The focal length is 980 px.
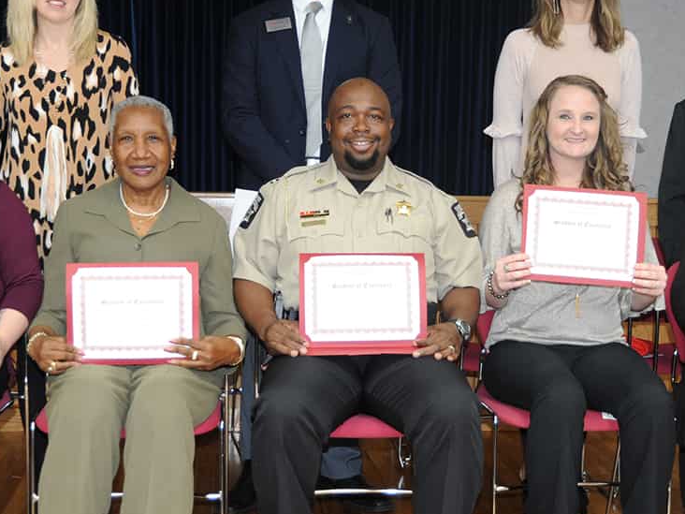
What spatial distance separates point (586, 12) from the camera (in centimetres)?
374

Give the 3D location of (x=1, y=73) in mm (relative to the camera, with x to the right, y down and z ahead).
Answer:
(-1195, -643, 3440)

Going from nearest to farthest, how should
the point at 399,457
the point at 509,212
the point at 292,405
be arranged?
the point at 292,405 < the point at 509,212 < the point at 399,457

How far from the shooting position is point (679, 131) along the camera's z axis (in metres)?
3.67

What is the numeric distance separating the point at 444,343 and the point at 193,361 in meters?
0.75

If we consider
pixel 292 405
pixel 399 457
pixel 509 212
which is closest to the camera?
pixel 292 405

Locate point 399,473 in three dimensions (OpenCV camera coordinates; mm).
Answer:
(252, 958, 4331)

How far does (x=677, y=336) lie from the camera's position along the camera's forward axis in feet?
11.2

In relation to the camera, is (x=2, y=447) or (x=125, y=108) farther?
(x=2, y=447)

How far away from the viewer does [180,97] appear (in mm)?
7612

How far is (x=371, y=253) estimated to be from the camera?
2.96 meters

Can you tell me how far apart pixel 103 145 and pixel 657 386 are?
6.65ft

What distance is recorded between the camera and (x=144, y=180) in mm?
2997

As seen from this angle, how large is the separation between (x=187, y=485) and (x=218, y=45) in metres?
5.36

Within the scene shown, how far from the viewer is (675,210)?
145 inches

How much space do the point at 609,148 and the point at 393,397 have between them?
1.15 m

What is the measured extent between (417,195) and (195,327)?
875mm

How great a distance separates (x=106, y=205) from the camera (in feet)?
10.1

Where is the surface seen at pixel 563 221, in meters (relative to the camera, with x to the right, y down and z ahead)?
(0.70, -0.11, 3.07)

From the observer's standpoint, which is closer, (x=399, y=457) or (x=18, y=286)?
(x=18, y=286)

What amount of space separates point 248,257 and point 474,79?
4.83 metres

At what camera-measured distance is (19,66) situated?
135 inches
